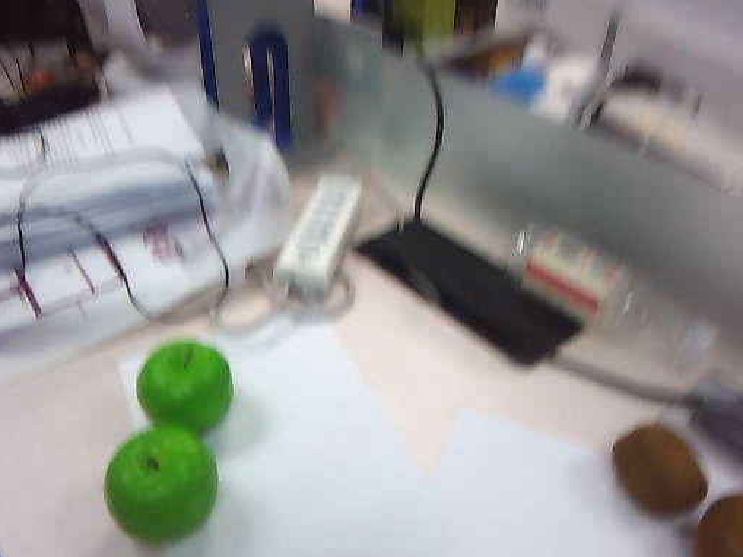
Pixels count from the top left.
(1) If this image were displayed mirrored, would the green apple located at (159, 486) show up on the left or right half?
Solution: right
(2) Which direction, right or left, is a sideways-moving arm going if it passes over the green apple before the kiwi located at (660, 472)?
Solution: right
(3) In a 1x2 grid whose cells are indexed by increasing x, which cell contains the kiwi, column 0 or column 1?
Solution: column 1
